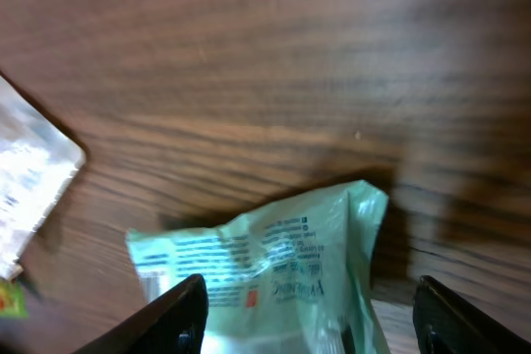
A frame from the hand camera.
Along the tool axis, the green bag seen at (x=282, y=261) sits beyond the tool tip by 0.015 m.
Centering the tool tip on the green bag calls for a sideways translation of 0.009 m to the left.
